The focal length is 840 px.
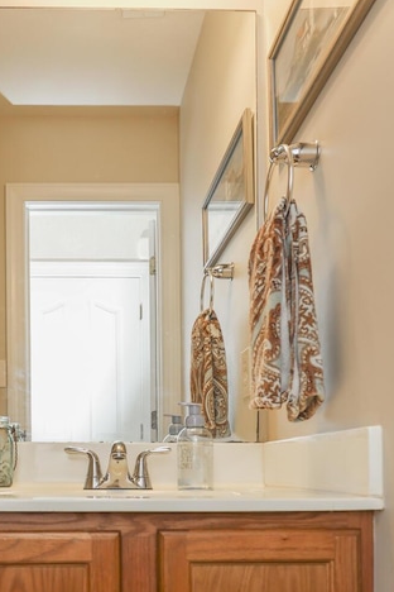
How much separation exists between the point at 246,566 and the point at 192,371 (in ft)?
2.62

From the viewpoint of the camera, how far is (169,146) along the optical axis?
210 centimetres

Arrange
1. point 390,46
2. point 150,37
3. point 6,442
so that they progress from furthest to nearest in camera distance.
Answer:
point 150,37, point 6,442, point 390,46

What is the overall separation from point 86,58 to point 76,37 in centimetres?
6

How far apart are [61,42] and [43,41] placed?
0.14 ft

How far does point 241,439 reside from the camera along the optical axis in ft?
6.57

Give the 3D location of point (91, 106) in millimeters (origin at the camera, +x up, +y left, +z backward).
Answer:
(453, 257, -2113)

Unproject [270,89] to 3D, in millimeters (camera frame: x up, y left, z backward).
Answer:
(476, -172, -2043)

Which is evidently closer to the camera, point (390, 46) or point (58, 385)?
point (390, 46)

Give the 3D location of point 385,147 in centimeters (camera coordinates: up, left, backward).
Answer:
(21, -27, -125)

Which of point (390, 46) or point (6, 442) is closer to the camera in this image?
point (390, 46)

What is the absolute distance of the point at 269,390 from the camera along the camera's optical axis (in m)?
1.49

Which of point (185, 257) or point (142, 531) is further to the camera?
point (185, 257)

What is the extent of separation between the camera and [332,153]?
5.02 feet

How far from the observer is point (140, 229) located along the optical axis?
6.78 feet

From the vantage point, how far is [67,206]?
206 cm

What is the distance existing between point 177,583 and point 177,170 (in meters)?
1.12

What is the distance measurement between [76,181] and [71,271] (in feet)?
0.71

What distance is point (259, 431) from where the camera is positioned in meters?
2.01

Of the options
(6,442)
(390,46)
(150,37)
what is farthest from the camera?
(150,37)

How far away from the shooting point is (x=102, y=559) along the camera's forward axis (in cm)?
126

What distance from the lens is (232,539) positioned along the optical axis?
49.8 inches

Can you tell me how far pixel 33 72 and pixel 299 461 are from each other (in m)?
1.15
